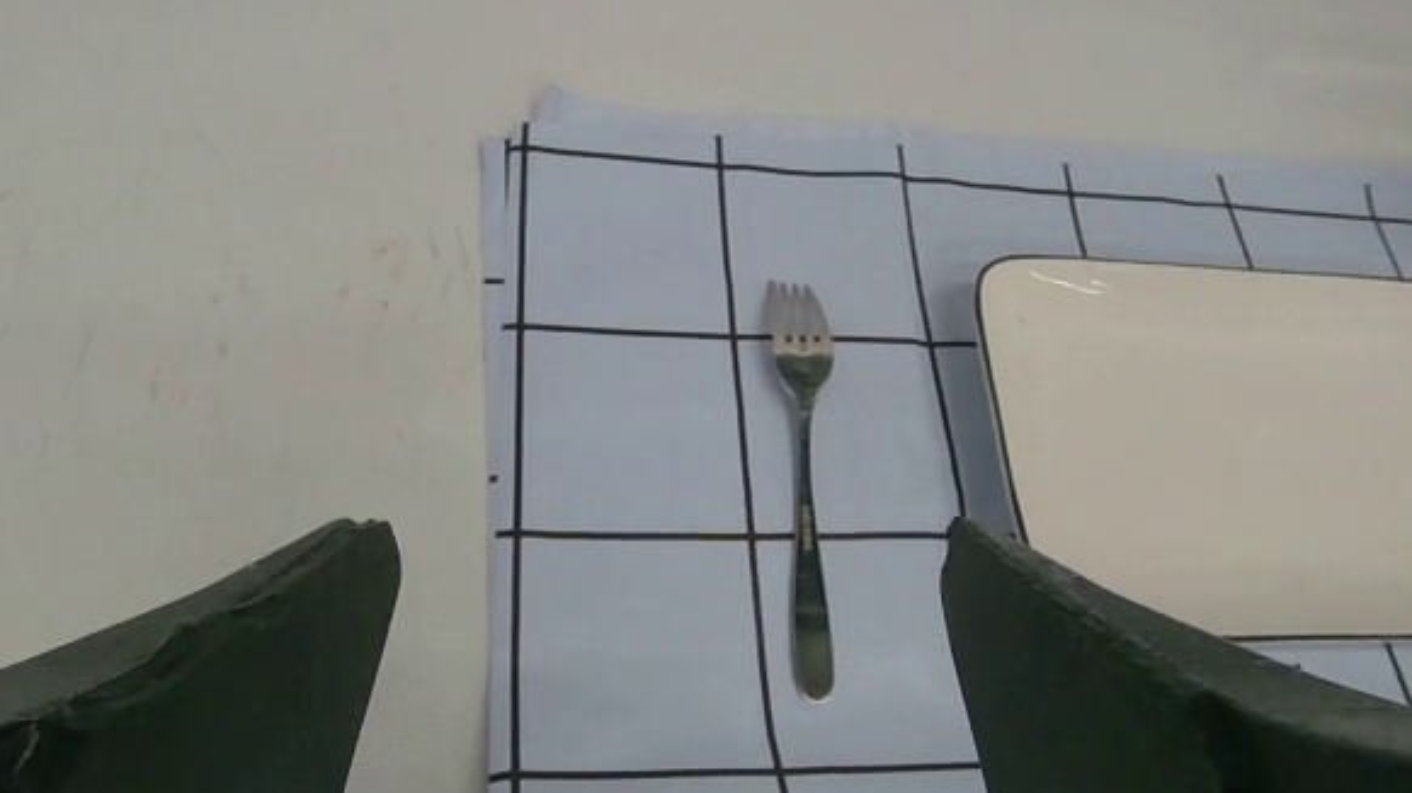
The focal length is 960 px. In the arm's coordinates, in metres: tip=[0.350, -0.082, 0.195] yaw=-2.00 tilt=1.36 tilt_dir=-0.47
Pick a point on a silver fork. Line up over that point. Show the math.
Silver fork: at (796, 323)
Where the gripper would land: (570, 734)
Error right in the image ≈ 0.080 m
Error up in the image ≈ 0.157 m
Image right, in the arm's axes = (cos(yaw), sin(yaw)) = (cos(-2.00), sin(-2.00)) = (-0.416, -0.909)
Image up, in the arm's axes = (-sin(yaw), cos(yaw)) = (0.909, -0.416)
Move = error right × image right + error up × image up = 0.080 × (-0.416, -0.909) + 0.157 × (0.909, -0.416) = (0.109, -0.138) m
Goal = tip + move = (0.350, -0.082) + (0.109, -0.138) = (0.459, -0.220) m
Distance to move = √(0.109² + (-0.138)²) = 0.176 m
Lined up before the move (within 0.02 m)? 0.176 ≥ 0.02, so no
